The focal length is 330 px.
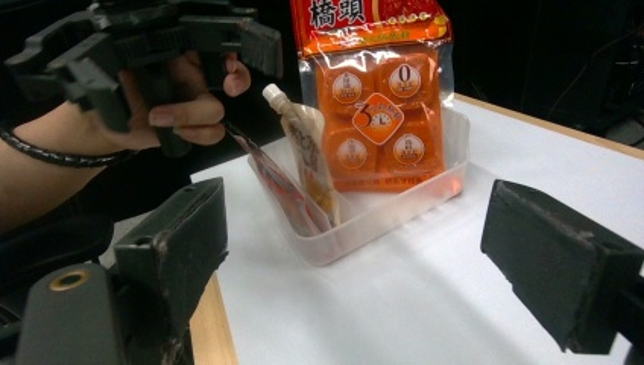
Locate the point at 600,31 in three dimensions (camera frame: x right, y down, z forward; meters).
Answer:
(1.020, -0.550, 1.199)

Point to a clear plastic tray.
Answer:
(426, 199)

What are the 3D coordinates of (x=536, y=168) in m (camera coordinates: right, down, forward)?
(0.272, -0.018, 0.414)

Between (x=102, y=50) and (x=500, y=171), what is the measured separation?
43.1 centimetres

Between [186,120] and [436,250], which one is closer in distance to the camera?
[186,120]

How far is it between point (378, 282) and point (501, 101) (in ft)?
5.154

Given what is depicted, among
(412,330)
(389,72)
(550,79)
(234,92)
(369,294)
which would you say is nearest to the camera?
(234,92)

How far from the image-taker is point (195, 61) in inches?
9.74

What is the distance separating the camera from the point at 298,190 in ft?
1.080

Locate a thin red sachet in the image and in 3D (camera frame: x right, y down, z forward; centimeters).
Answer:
(275,183), at (-4.6, 0.1, 33.3)

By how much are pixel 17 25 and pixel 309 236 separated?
3.748 ft

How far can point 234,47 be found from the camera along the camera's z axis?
0.213m

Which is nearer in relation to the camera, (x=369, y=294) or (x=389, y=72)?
(x=369, y=294)

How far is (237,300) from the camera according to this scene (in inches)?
13.25

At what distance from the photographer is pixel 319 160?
313mm

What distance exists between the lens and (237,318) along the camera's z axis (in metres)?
0.318

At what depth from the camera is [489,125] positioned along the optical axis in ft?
1.718

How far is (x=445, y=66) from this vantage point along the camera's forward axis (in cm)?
38.4

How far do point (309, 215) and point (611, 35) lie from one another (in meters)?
1.472

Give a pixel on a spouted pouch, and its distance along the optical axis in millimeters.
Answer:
(307, 155), 325 millimeters
